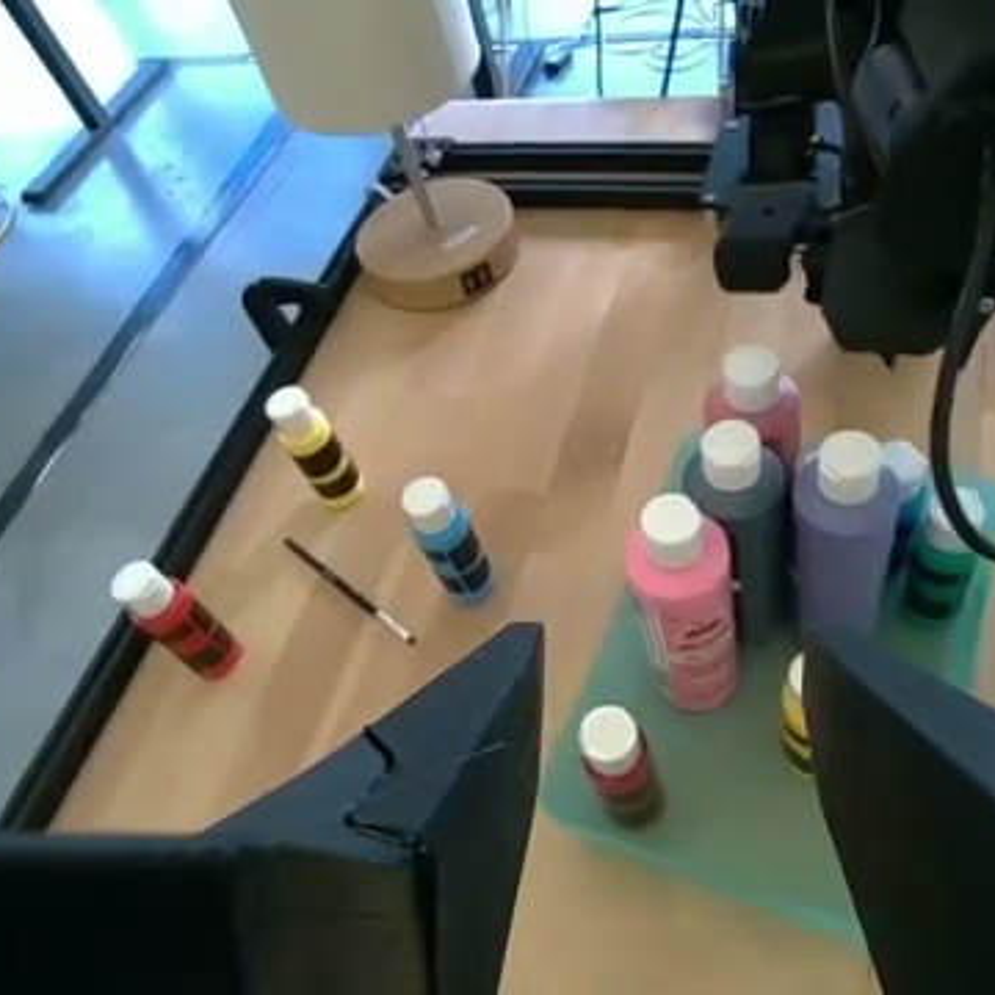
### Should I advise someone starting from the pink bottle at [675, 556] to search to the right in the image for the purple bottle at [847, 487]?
Yes.

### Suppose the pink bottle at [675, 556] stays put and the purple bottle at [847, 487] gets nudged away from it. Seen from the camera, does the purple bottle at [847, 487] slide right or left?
Right.

